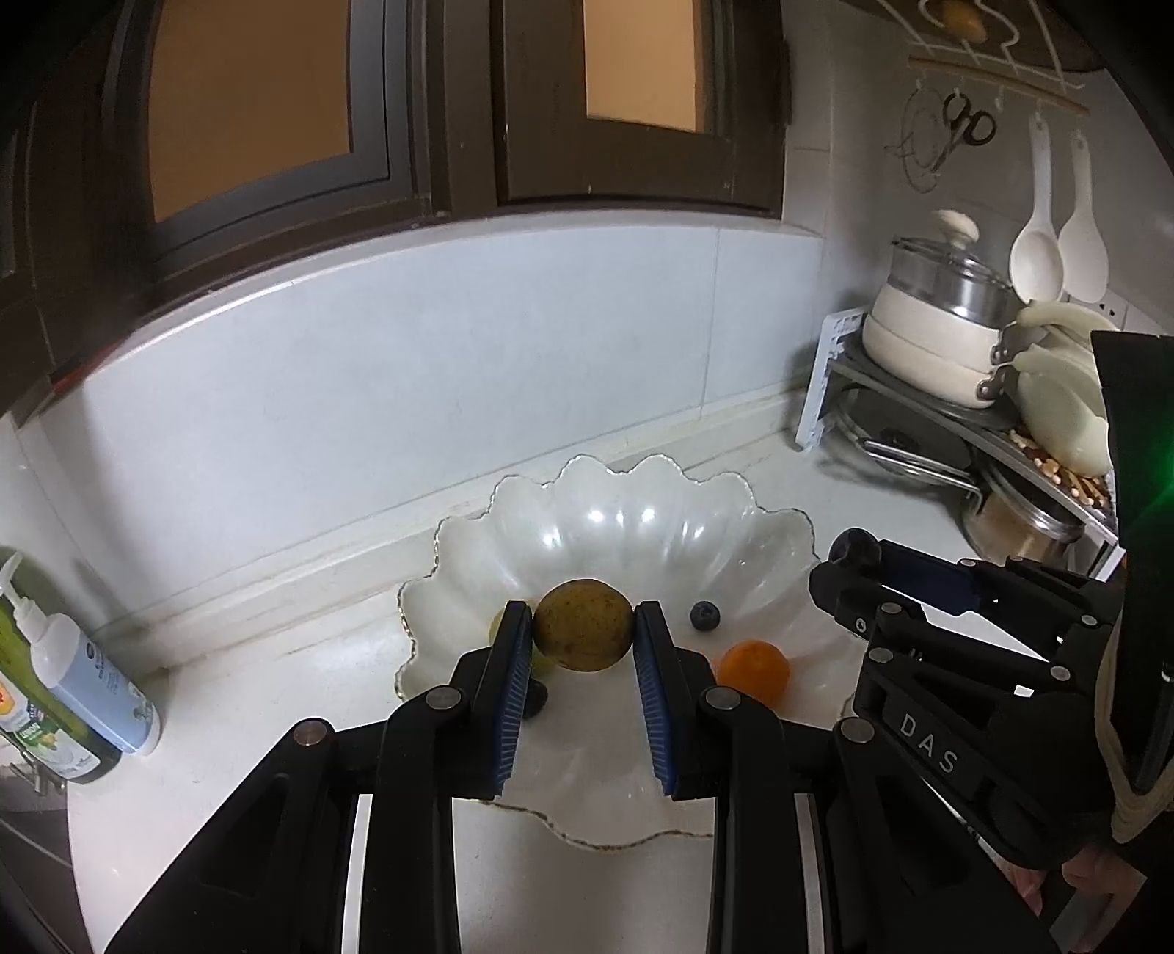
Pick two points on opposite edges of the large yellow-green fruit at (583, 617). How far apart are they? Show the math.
Real size: about 2.4 cm
Edge pixels: (583, 579), (583, 671)
Apparent size = 671 - 579 = 92 px
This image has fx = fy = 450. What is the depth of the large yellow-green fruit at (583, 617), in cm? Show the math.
Depth = focal length * real size / apparent size = 450 * 2.4 / 92 = 11.7 cm
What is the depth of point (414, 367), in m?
0.28
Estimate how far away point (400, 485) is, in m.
0.32
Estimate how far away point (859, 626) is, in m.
0.12
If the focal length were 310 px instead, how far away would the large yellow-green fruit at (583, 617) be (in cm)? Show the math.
Depth = focal length * real size / apparent size = 310 * 2.4 / 92 = 8.1 cm
